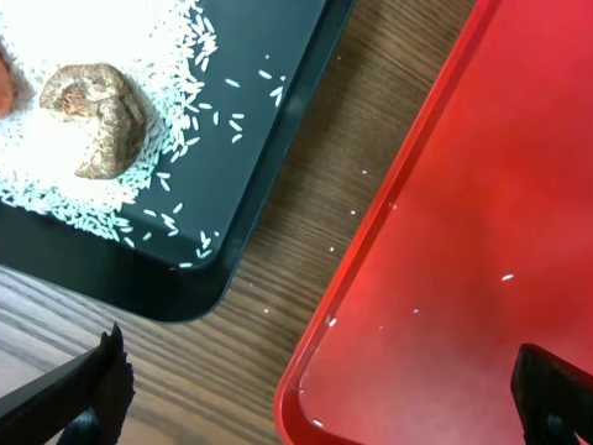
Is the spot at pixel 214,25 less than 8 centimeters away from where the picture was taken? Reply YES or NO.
NO.

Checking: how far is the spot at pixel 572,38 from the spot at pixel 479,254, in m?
0.118 meters.

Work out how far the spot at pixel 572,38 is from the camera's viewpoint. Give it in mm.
189 millimeters.

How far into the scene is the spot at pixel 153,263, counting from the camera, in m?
0.211 meters.

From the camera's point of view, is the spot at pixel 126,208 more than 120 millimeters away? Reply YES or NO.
YES.

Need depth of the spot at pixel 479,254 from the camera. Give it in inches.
8.6 inches.

